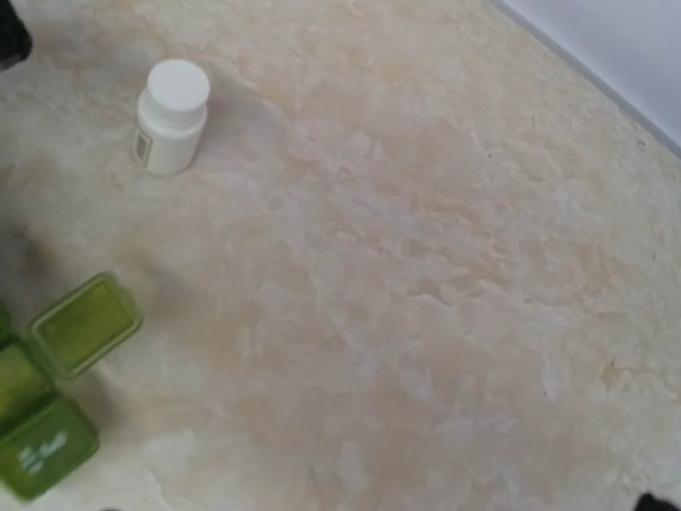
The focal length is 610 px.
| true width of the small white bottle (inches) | 1.2 |
